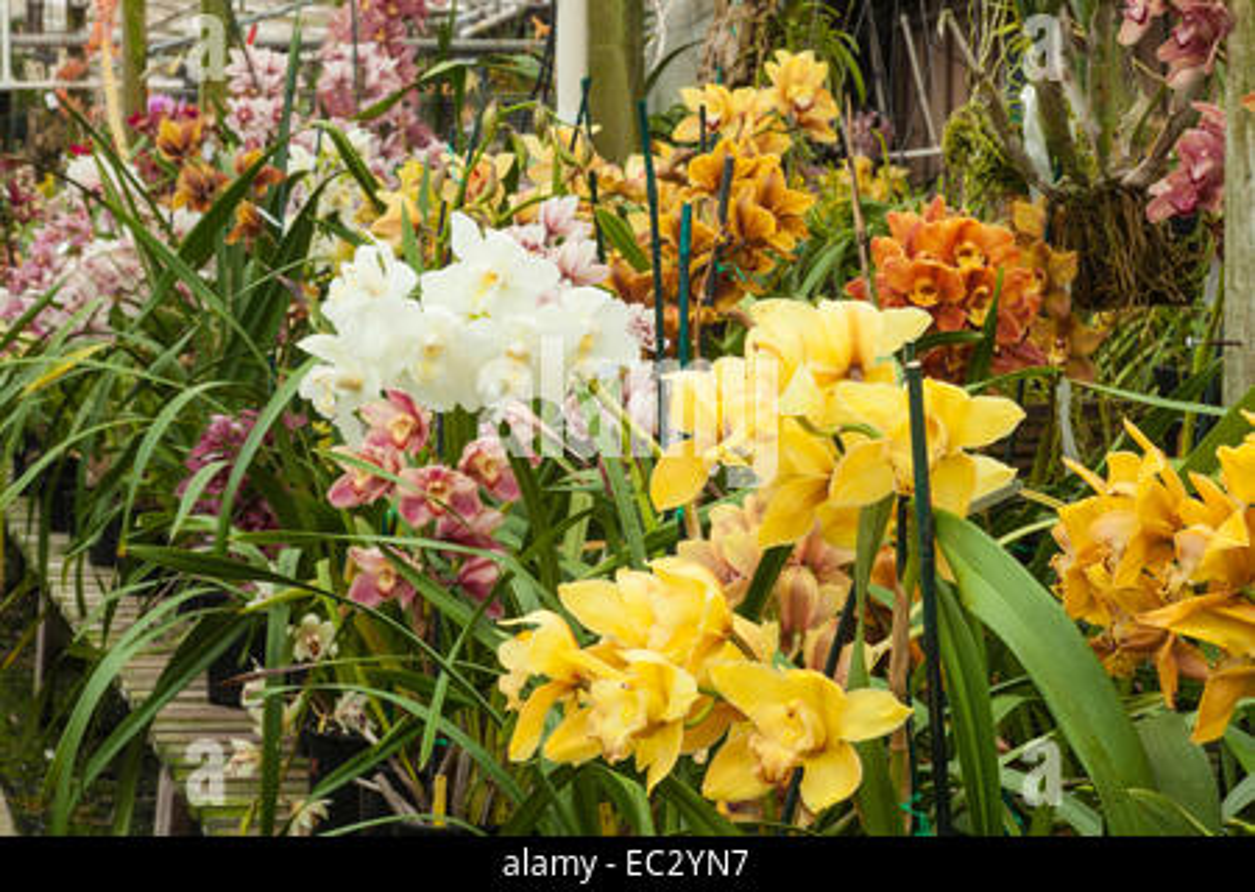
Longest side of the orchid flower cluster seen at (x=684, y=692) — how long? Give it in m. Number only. 0.21
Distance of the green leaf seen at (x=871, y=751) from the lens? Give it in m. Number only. 1.53
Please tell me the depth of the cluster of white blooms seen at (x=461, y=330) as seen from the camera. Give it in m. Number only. 1.91
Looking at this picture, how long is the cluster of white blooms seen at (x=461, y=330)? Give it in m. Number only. 0.24
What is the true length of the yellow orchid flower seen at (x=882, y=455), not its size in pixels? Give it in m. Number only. 0.14
